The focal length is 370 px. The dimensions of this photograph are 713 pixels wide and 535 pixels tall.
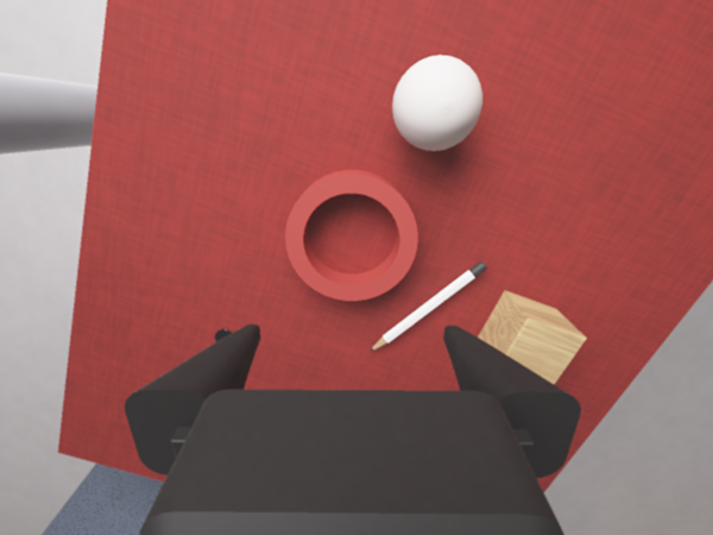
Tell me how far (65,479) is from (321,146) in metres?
1.83

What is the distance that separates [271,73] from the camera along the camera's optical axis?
0.27m

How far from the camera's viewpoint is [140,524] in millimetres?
514

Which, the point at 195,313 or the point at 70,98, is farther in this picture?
the point at 70,98

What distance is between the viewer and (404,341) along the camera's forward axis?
0.35m

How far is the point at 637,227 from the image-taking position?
312 mm

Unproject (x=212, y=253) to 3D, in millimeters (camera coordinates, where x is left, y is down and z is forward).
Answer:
(126, -12, 322)

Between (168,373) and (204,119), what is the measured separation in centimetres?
22.1

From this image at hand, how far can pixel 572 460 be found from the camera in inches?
54.00

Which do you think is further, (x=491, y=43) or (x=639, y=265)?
(x=639, y=265)

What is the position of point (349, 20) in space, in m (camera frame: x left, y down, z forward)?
(0.005, -0.172, 0.258)

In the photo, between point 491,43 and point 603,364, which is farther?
point 603,364

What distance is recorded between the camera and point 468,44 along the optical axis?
0.26m

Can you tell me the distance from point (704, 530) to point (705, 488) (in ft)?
0.80

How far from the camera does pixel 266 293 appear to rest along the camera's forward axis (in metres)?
0.34

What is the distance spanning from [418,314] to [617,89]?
0.23m

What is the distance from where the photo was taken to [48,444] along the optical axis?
1364 millimetres
